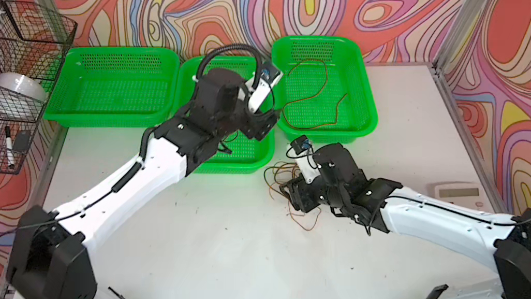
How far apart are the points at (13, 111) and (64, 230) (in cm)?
42.2
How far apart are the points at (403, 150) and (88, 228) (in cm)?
86.5
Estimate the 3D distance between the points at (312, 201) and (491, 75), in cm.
65.0
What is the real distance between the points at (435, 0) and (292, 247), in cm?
81.8
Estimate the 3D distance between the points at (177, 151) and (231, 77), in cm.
14.7
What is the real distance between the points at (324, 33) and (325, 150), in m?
0.592
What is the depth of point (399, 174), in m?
0.993
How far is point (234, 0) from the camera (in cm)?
111.0
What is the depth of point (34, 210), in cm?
44.3
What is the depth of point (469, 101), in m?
1.133
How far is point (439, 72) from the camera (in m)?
1.294
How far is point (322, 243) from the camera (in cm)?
89.2
